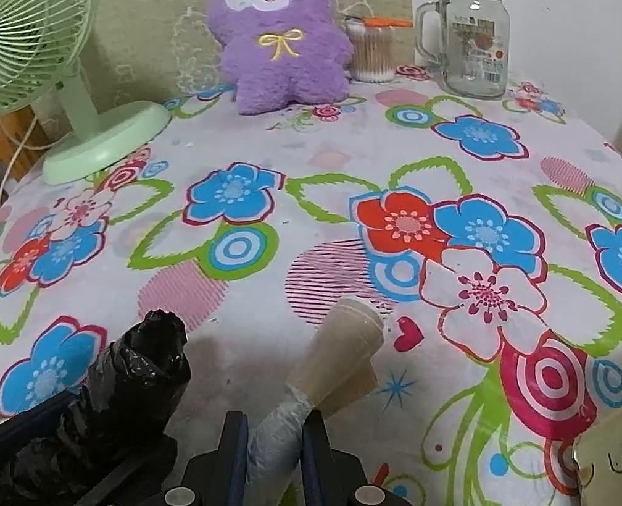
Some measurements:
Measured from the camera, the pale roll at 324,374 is 0.11 m away.
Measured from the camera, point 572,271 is 0.18 m away.
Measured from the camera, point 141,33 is 0.41 m away.
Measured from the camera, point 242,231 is 0.23 m away.
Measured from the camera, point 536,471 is 0.11 m away.
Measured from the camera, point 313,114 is 0.36 m away.
